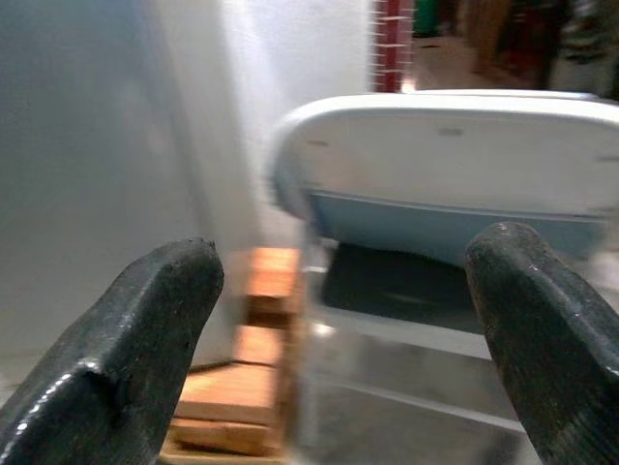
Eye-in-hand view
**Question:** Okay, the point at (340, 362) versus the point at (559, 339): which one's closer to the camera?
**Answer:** point at (559, 339)

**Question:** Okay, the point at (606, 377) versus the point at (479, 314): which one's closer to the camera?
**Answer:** point at (606, 377)

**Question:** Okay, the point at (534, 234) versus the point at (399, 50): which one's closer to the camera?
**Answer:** point at (534, 234)

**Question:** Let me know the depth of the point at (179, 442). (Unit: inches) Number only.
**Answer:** 32.2

